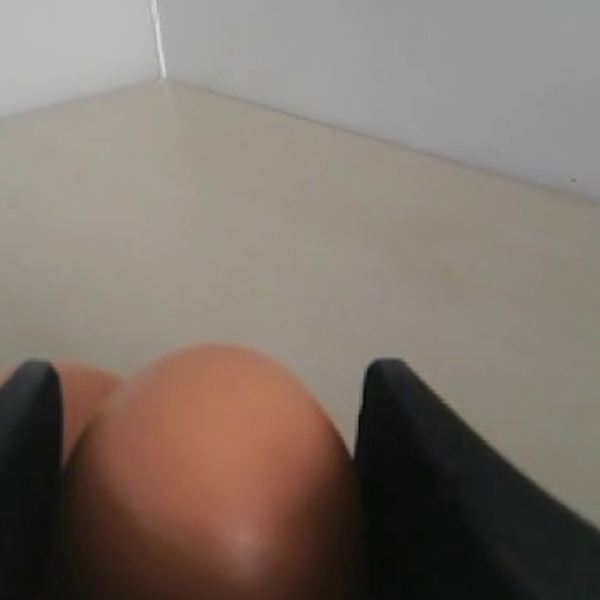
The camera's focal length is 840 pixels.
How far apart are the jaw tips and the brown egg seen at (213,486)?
About 0.028m straight-line.
